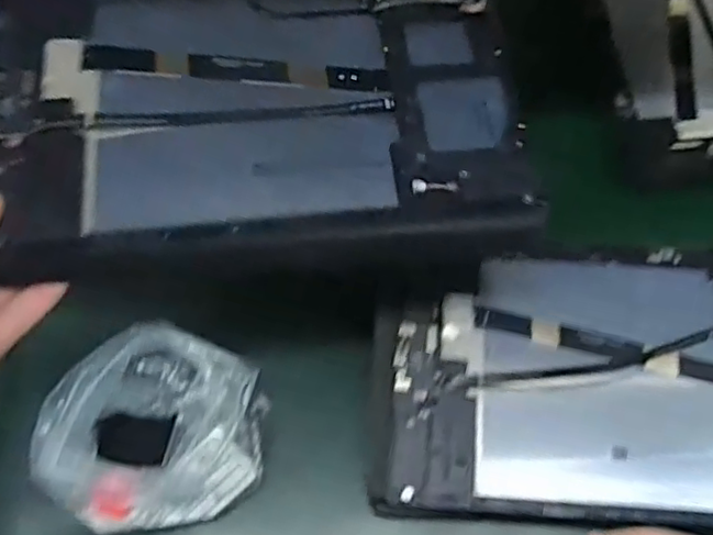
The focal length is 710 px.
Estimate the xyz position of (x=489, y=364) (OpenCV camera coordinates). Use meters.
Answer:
(0.073, 0.053, 0.383)

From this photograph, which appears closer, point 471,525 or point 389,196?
point 389,196

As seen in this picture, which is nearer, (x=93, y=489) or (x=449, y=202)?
(x=449, y=202)

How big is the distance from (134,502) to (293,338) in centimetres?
12.3

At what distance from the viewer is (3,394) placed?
0.441m

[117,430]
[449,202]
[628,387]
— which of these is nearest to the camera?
[449,202]

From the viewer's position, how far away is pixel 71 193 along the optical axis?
0.995 feet

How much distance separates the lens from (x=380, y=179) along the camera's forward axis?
0.313m

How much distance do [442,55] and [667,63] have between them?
0.240 m

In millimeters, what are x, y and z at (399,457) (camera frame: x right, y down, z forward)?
(23, 99, 364)

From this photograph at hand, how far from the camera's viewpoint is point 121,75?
1.110 feet

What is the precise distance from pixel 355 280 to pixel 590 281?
13.4cm

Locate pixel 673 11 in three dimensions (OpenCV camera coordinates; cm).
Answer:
(24.0, -19.3, 52.9)

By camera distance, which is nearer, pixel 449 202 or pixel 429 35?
pixel 449 202

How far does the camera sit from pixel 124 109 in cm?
32.8

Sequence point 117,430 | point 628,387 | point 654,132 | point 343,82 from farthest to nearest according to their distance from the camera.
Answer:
point 654,132 > point 117,430 > point 628,387 > point 343,82

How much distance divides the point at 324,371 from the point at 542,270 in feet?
0.459

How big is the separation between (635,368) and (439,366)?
107 millimetres

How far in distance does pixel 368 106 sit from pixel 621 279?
17.8cm

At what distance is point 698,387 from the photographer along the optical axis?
1.217 feet

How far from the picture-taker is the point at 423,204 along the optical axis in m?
0.306

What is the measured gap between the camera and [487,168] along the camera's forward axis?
0.317 meters

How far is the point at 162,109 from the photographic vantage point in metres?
0.330
